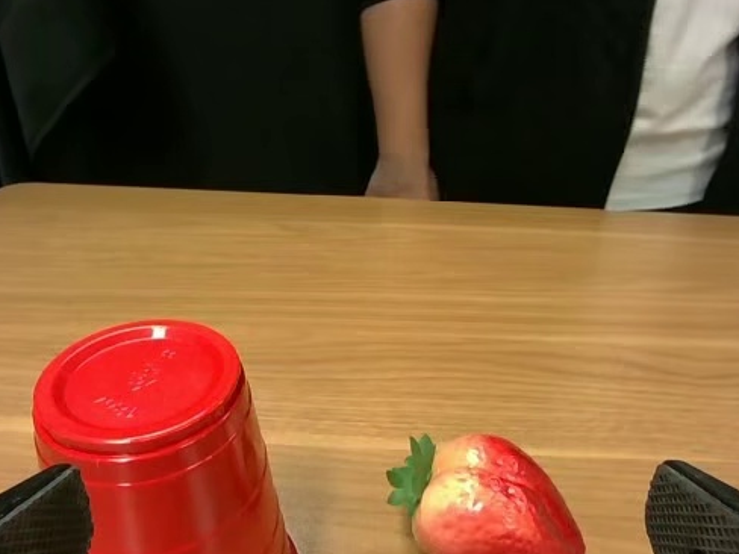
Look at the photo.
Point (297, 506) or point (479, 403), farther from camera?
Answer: Point (479, 403).
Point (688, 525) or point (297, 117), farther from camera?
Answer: Point (297, 117).
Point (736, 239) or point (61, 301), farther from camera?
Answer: Point (736, 239).
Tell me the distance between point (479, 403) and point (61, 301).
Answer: Approx. 0.300m.
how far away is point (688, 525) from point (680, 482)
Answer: Approx. 0.005m.
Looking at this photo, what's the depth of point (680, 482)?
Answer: Approx. 0.074m.
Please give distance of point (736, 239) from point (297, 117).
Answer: Approx. 0.468m.
